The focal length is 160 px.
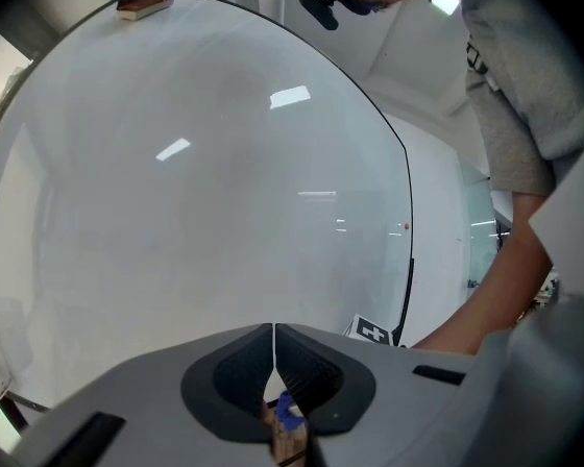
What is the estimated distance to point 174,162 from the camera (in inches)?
5.96

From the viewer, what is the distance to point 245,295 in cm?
20.1

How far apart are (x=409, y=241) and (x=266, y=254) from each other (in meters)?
0.699

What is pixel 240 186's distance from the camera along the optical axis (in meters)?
0.202

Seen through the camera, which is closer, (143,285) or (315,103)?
(143,285)

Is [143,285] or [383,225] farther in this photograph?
[383,225]

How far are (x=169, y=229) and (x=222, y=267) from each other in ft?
0.259

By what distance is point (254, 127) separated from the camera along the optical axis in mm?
214

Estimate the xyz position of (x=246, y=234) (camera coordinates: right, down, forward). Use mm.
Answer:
(-61, 0, 207)

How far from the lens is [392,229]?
507 millimetres

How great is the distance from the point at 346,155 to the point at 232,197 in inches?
11.76

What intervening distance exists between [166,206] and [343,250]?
32.3 centimetres

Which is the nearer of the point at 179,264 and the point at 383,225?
the point at 179,264

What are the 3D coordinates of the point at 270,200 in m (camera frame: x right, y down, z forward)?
(-0.031, -0.049, 0.230)

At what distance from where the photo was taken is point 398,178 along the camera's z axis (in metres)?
0.587

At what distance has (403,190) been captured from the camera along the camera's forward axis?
607mm

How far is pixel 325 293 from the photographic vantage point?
299 mm

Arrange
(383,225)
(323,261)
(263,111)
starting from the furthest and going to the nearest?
1. (383,225)
2. (323,261)
3. (263,111)

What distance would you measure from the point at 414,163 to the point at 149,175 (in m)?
1.758

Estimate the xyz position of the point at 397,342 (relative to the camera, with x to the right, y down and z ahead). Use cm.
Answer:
(52.6, 51.4, 58.6)

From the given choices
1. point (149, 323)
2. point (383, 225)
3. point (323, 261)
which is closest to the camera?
point (149, 323)

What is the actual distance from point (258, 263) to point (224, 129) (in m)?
0.194

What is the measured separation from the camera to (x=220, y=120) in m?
0.182
